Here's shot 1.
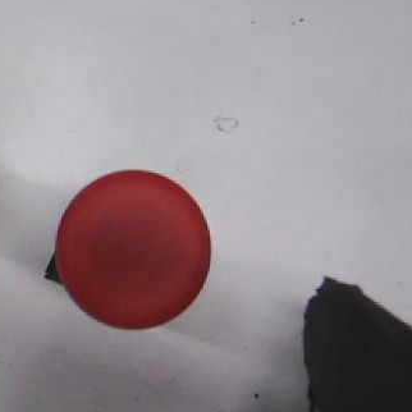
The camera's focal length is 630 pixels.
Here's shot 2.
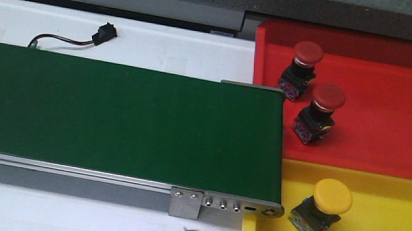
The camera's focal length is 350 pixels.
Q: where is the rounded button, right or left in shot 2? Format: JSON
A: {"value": "right"}
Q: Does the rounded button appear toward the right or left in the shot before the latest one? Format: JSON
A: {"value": "left"}
